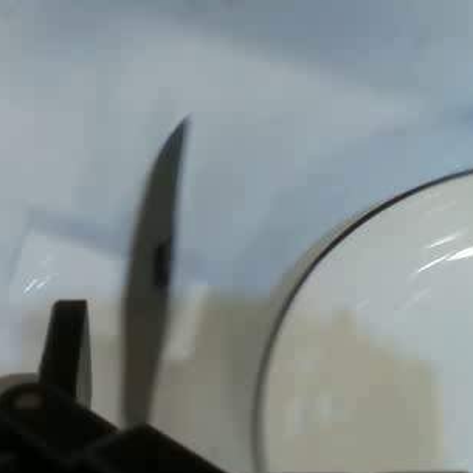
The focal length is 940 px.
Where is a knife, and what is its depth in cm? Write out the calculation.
Location: (154, 242)
Edge pixels: (129, 269), (171, 273)
Size in pixels = sqrt((171 - 129)**2 + (273 - 269)**2) = 42 px
Real size ~ 1.6 cm
Depth = focal length * real size / size in pixels = 940 * 1.6 / 42 = 35.8 cm
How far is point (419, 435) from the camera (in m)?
0.330
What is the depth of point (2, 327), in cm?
36.8
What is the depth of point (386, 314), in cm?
33.6
